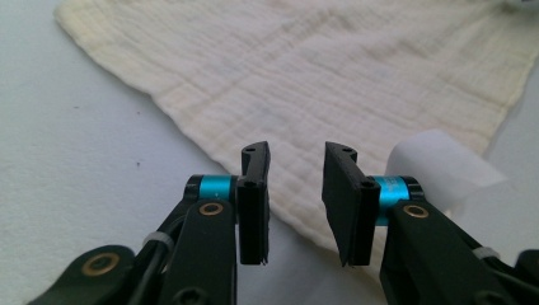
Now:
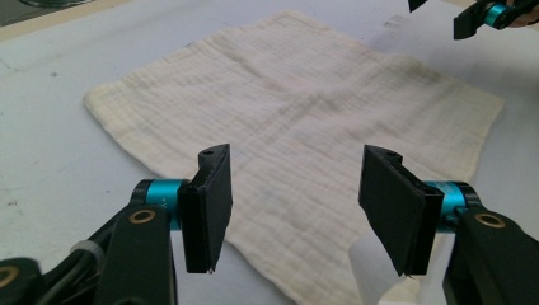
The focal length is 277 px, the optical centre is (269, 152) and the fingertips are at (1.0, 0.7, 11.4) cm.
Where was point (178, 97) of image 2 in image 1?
[164, 12]
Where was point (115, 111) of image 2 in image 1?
[90, 25]
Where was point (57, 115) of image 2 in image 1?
[23, 27]
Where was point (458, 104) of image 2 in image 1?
[501, 24]
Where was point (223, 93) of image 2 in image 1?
[217, 10]
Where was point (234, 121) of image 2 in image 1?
[229, 37]
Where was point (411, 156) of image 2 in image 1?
[441, 77]
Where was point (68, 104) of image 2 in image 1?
[36, 18]
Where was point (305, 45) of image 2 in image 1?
out of view
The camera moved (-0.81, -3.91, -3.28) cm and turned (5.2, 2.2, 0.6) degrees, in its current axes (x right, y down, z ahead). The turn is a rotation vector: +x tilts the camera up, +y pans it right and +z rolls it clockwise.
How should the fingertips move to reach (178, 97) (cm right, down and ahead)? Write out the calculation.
Match in image 1: (164, 12)
Lens distortion: small
Without the rotation = (164, 12) rotated by (-5.2, -2.2, -0.6) degrees = (155, 42)
Disparity in y = 42 - 97 = -55 px
Pixels from centre = 42 - 152 = -110 px
Depth = (focal length * move down - pixels from centre * move ahead) / disparity = (277 * (-3.91) - (-110) * (-3.28)) / (-55) = (-1083.07 - 360.8) / (-55) = -1443.87 / (-55) = 26.3 cm
Right of the camera = (x - centre x) * depth / focal length = (178 - 269) * 26.3 / 277 = -8.6 cm
Down from the camera = (y - centre y) * depth / focal length = (97 - 152) * 26.3 / 277 = -5.2 cm
Offset = (right, down, depth) - fingertips = (-8.6, -5.2, 26.3) - (1.0, 0.7, 11.4) = (-9.6, -5.9, 14.9) cm
Is that point where the fingertips would close? no
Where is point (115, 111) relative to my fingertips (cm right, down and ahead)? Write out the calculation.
Match in image 1: (90, 25)
Lens distortion: small
Without the rotation = (90, 25) rotated by (-5.2, -2.2, -0.6) degrees = (80, 53)
Disparity in y = 53 - 111 = -58 px
Pixels from centre = 53 - 152 = -99 px
Depth = (focal length * move down - pixels from centre * move ahead) / disparity = (277 * (-3.91) - (-99) * (-3.28)) / (-58) = (-1083.07 - 324.72) / (-58) = -1407.79 / (-58) = 24.3 cm
Right of the camera = (x - centre x) * depth / focal length = (115 - 269) * 24.3 / 277 = -13.5 cm
Down from the camera = (y - centre y) * depth / focal length = (111 - 152) * 24.3 / 277 = -3.6 cm
Offset = (right, down, depth) - fingertips = (-13.5, -3.6, 24.3) - (1.0, 0.7, 11.4) = (-14.5, -4.3, 12.9) cm
Is that point where the fingertips would close? no
